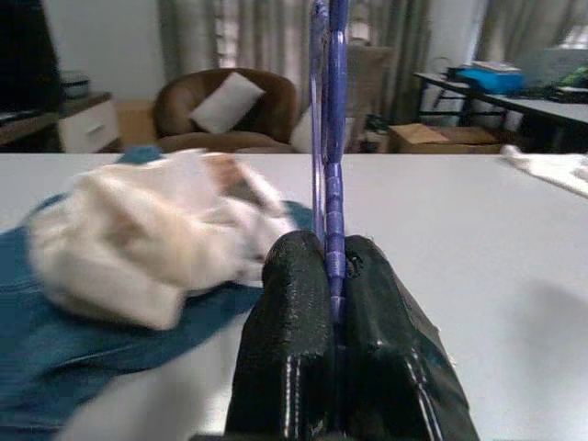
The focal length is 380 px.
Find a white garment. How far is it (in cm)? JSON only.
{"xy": [140, 234], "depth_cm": 21.1}
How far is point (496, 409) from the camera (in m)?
0.235
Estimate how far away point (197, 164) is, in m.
0.267
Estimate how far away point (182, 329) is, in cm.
25.3
